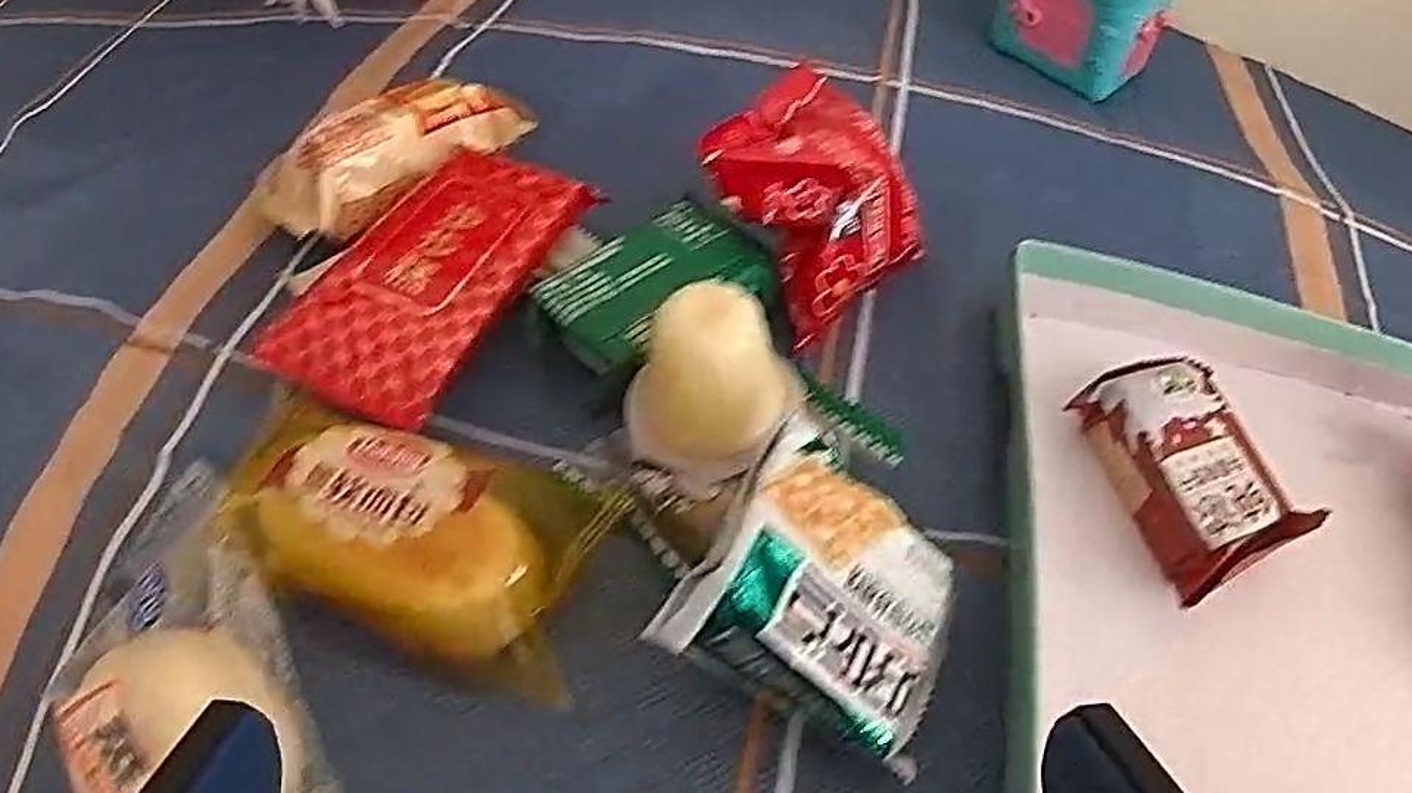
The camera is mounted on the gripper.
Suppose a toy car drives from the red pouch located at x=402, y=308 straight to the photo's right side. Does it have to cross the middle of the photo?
yes
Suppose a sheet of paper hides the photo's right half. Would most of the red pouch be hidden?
no
